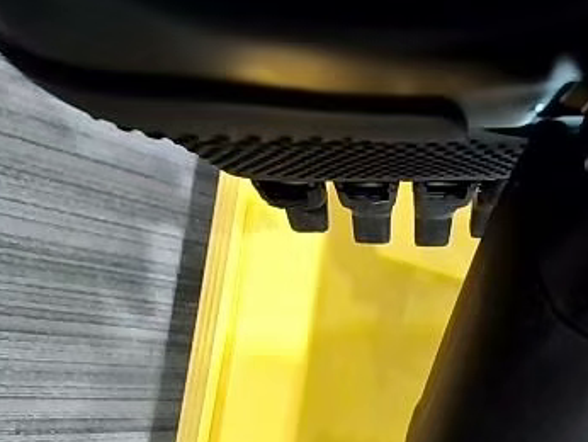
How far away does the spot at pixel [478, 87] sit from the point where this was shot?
Looks like 61 mm.
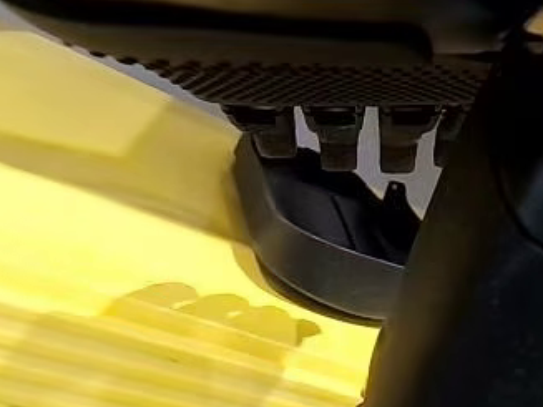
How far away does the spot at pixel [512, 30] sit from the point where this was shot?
Looks like 61 mm.
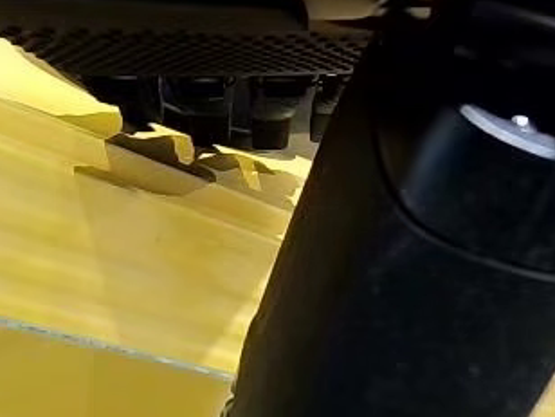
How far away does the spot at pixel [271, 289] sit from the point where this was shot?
Looks like 82 mm.
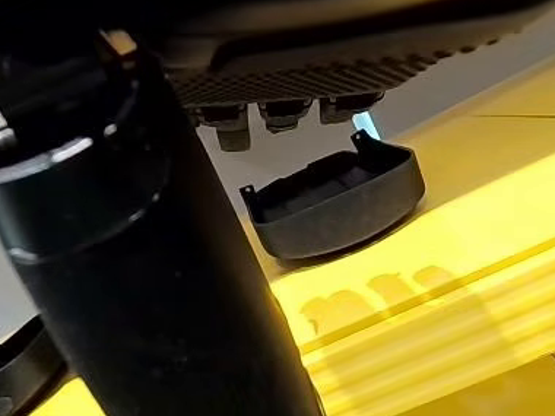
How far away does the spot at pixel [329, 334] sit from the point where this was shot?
Looks like 249 mm.
